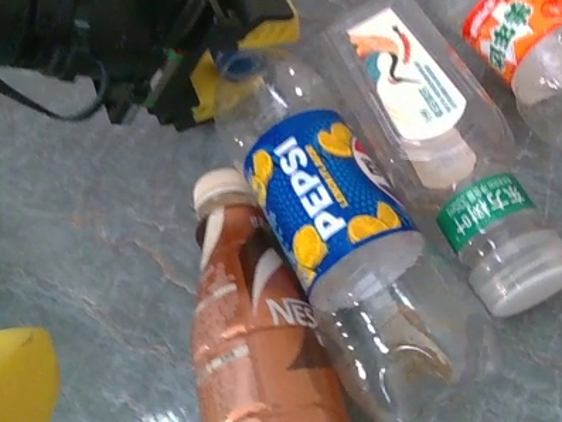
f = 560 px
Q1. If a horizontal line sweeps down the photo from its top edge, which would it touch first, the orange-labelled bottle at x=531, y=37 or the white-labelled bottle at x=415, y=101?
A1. the orange-labelled bottle

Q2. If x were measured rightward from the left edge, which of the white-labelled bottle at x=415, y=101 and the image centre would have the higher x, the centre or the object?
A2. the object

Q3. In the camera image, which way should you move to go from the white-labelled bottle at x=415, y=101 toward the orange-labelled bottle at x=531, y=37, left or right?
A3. right

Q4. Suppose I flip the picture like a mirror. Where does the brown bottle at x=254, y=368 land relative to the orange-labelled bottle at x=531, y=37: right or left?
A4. right

